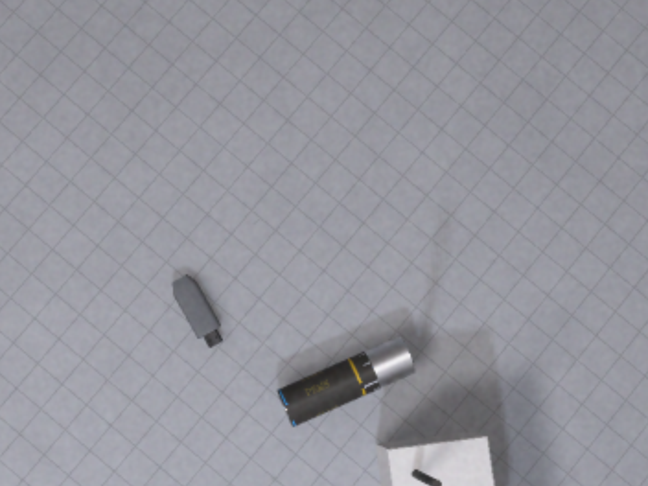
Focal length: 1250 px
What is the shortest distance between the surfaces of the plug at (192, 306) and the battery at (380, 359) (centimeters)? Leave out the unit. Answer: 3.8
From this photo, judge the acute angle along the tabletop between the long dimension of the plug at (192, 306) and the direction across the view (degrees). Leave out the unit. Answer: 60
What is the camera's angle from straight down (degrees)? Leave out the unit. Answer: 8
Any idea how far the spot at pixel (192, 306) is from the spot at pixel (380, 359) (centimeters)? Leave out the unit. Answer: 10.2
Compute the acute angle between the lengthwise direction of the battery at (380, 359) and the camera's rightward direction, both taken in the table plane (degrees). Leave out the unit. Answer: 24
